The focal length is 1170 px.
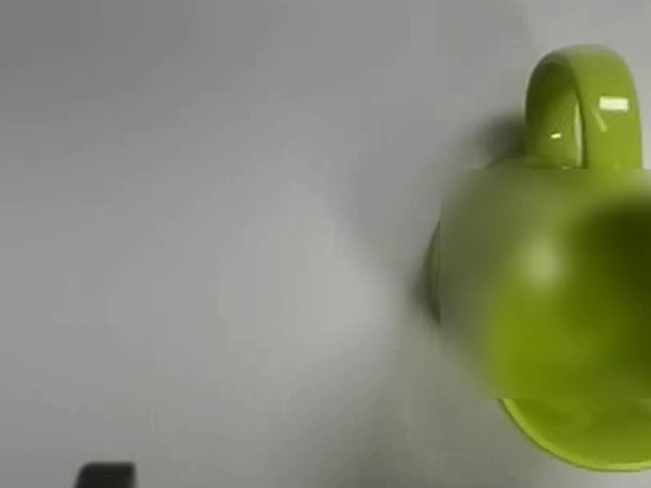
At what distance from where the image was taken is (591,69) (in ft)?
1.15

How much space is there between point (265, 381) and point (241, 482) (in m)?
0.04

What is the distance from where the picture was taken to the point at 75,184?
16.19 inches

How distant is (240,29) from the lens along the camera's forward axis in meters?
0.41

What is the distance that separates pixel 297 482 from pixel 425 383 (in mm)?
62

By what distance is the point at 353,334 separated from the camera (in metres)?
0.43

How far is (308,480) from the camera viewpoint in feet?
1.46

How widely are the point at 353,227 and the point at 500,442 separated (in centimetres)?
10.3

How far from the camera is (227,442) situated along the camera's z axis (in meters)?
0.44

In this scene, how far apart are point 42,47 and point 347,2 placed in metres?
0.10

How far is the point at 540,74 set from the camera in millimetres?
382

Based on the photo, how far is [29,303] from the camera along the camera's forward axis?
1.371 ft

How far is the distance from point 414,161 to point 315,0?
0.215ft

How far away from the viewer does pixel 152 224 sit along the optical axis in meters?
0.42

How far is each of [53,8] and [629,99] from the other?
189 millimetres

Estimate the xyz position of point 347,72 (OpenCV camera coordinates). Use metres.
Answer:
(0.007, -0.059, 0.415)

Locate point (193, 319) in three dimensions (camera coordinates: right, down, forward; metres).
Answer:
(-0.048, 0.028, 0.426)

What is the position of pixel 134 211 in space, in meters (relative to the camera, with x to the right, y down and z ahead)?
(-0.068, -0.011, 0.416)
